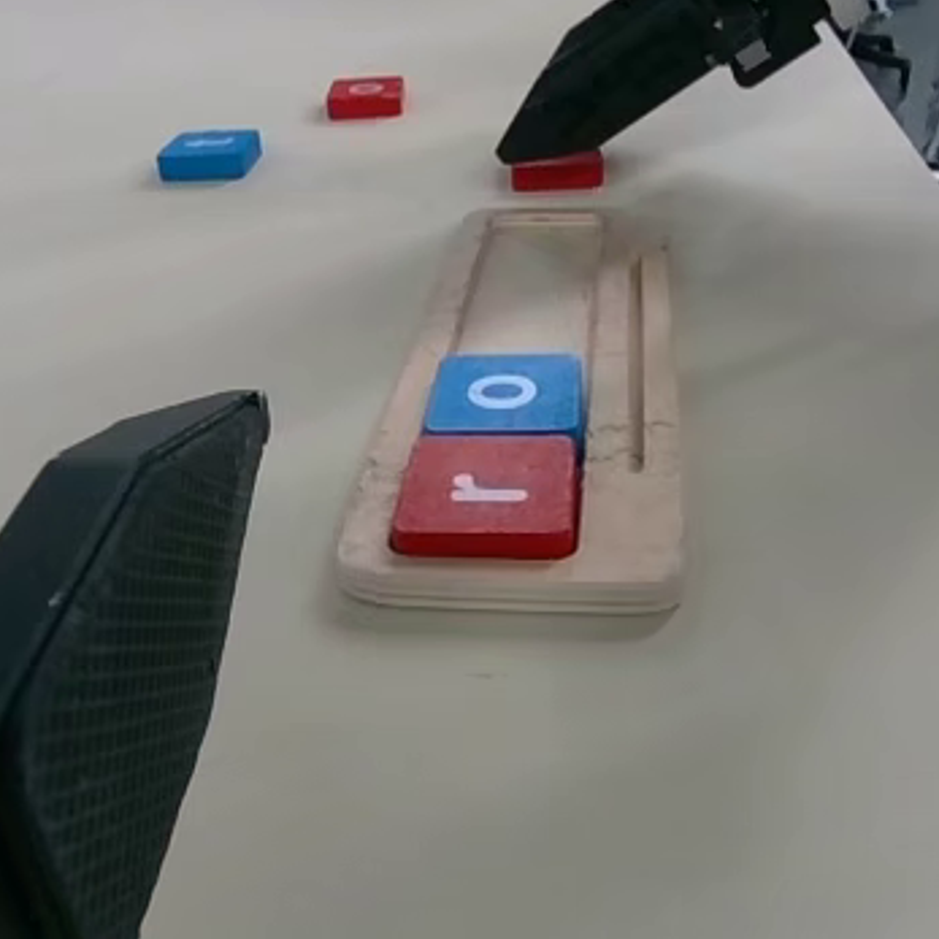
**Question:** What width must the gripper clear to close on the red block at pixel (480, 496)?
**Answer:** 3.1 cm

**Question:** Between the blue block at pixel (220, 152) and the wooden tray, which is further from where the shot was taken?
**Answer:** the blue block

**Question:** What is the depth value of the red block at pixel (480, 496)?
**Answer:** 18.3 cm

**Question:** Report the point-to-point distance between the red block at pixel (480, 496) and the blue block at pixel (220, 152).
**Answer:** 22.1 cm

